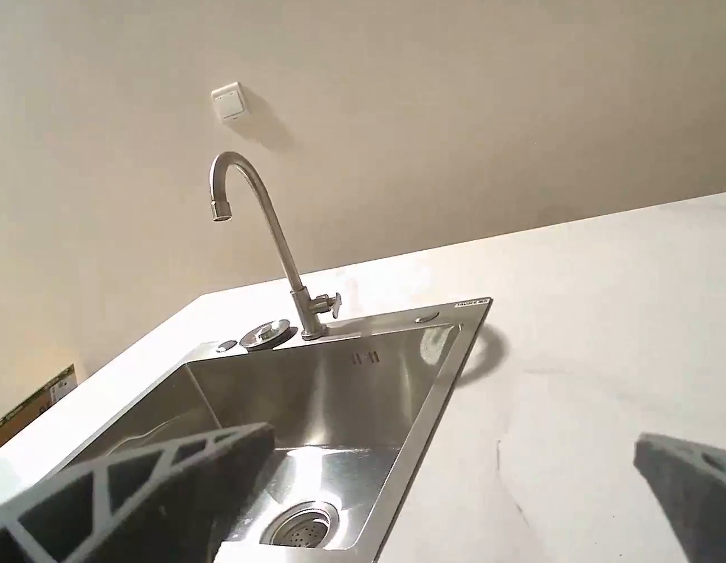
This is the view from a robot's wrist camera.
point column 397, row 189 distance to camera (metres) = 1.274
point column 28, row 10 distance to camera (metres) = 1.422
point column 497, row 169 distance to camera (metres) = 1.175
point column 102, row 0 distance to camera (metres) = 1.334
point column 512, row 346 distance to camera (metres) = 0.601
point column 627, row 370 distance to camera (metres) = 0.480
